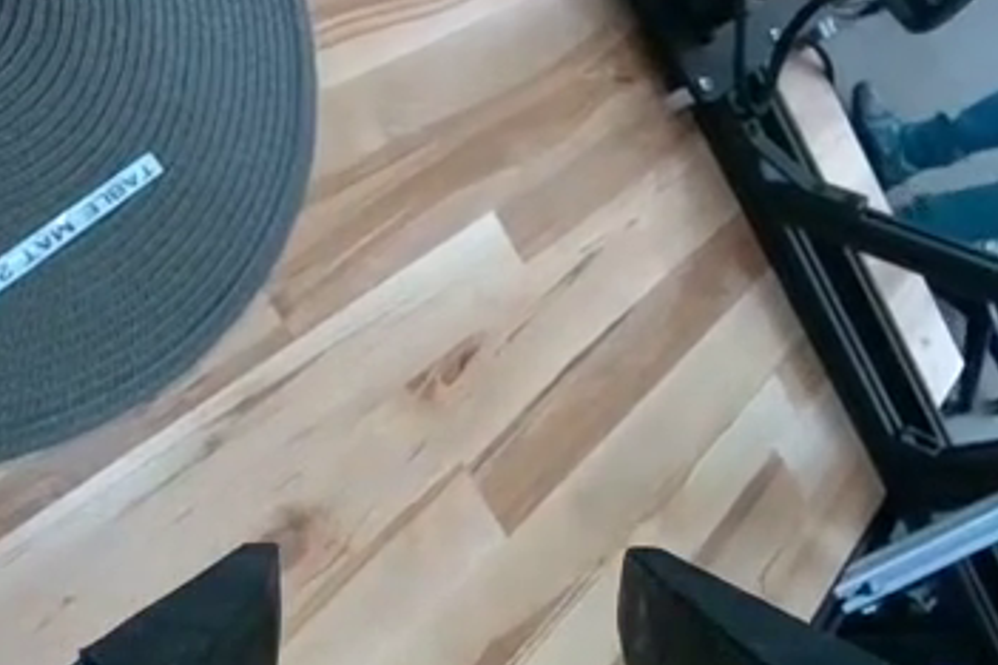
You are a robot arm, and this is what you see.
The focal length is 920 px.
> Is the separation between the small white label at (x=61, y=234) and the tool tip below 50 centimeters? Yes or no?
yes
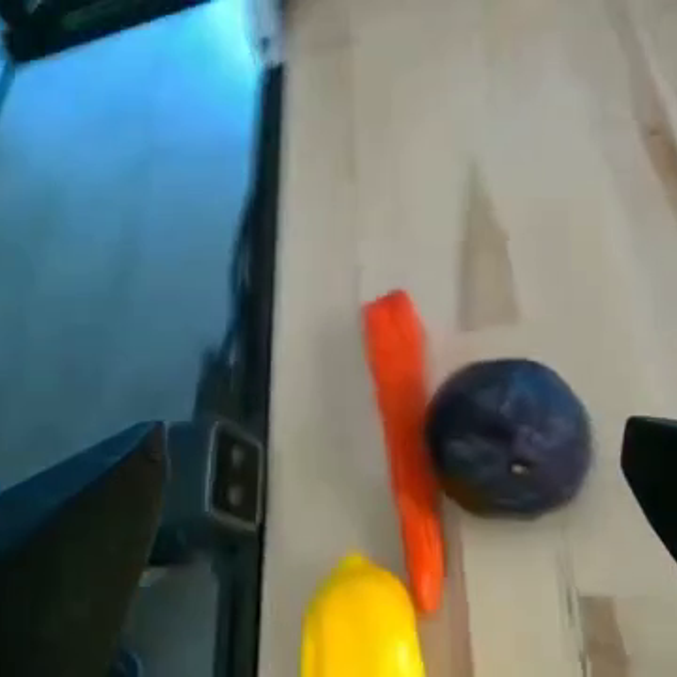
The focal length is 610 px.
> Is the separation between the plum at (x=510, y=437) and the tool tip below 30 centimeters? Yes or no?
yes
